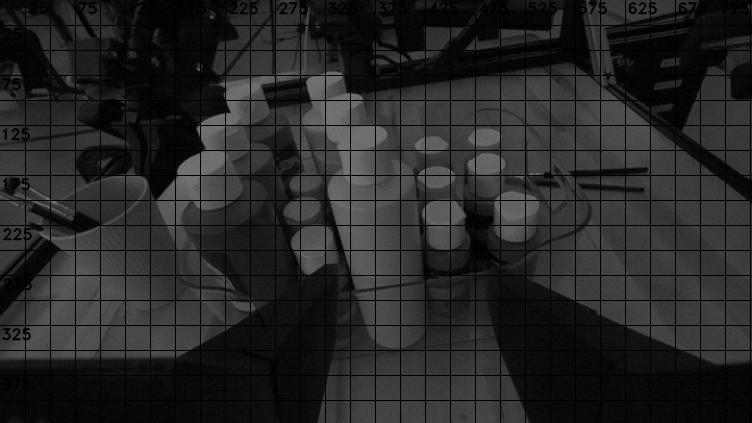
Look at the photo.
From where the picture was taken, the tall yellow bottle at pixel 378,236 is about 21.2 centimeters away.
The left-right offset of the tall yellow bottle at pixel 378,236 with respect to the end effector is 1.1 centimeters left.
